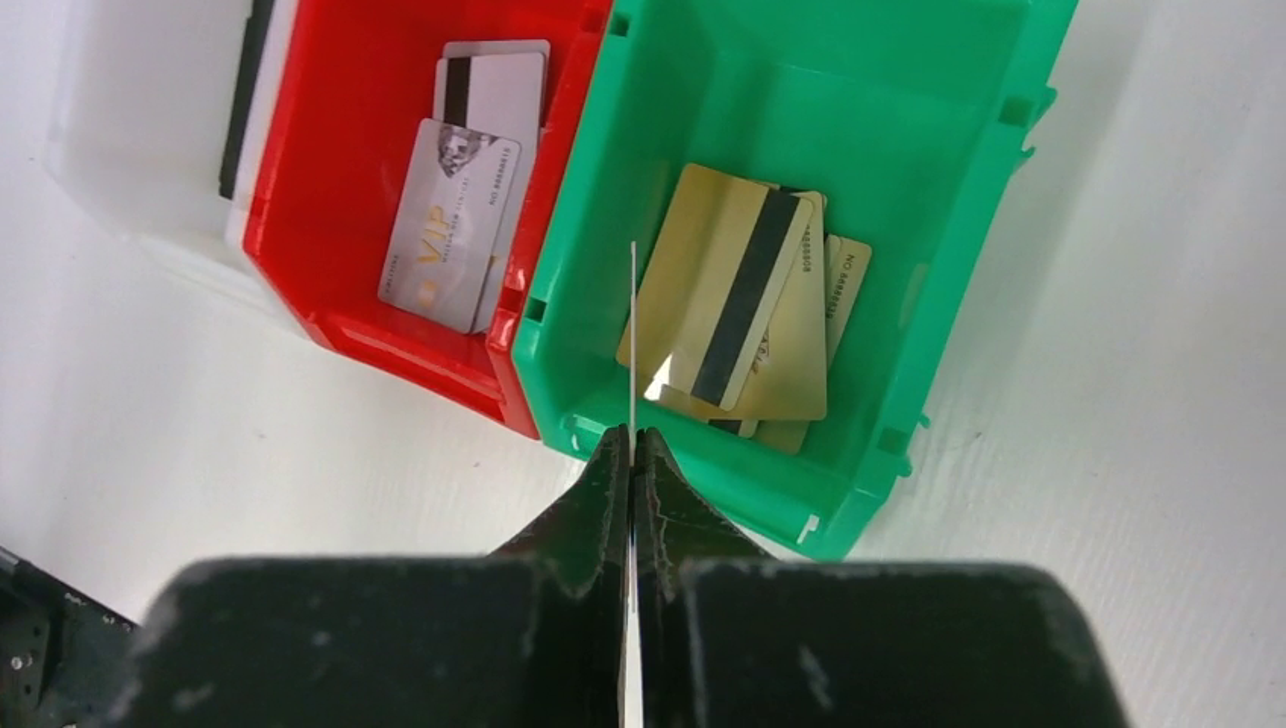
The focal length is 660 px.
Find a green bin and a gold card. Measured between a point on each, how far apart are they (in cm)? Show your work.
Green bin: pixel (868, 102), depth ~ 24.2 cm
Gold card: pixel (734, 226), depth ~ 25.0 cm
Difference across the image ~ 6.6 cm
Depth difference = 25.0 - 24.2 = 0.8 cm
Straight-line distance = sqrt(difference across the image**2 + depth difference**2) = sqrt(6.6**2 + 0.8**2) = 6.6 cm
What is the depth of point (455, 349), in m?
0.268
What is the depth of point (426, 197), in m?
0.291
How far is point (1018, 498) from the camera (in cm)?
23.7
